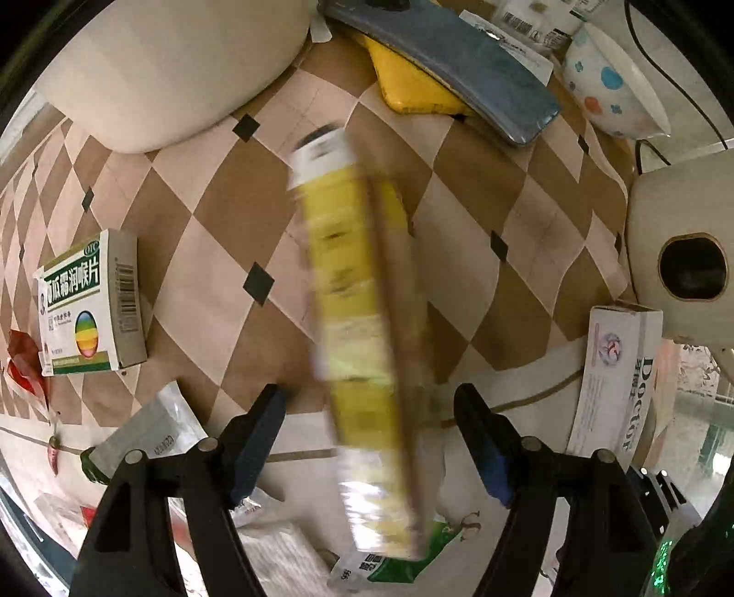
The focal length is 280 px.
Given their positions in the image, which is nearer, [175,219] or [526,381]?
[175,219]

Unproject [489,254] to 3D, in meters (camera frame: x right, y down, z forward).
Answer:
(0.060, -0.028, 0.128)

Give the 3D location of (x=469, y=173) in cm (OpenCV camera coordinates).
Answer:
(5.2, -7.0, 12.5)

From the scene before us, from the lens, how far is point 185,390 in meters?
0.113

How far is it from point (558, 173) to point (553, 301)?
0.080 meters

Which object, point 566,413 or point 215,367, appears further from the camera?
point 566,413

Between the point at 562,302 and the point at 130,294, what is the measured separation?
0.778 feet

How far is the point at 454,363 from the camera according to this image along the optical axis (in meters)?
0.129

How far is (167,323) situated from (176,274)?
24 mm

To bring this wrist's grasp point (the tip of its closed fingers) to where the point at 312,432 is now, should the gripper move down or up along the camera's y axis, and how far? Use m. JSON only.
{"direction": "down", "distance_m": 0.023}

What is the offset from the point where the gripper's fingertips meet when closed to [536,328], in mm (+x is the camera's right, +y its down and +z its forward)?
(92, -25, 3)

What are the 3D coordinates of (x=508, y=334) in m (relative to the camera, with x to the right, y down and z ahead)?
(0.072, 0.012, 0.131)

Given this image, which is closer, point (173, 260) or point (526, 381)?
point (173, 260)

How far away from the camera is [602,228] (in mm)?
135

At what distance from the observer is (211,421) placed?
115mm

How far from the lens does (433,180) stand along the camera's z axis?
123 millimetres

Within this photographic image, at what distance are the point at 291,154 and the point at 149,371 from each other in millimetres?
131

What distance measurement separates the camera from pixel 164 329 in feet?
0.364

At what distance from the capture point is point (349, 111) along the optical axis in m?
0.117

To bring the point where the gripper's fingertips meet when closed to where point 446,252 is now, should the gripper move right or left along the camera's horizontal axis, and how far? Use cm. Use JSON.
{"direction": "right", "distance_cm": 3.7}

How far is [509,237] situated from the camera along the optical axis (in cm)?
12.9

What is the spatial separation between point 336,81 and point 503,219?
0.386 ft

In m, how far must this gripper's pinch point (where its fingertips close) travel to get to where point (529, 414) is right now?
0.095

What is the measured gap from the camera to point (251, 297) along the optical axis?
117 millimetres

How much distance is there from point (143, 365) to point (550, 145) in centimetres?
26.8
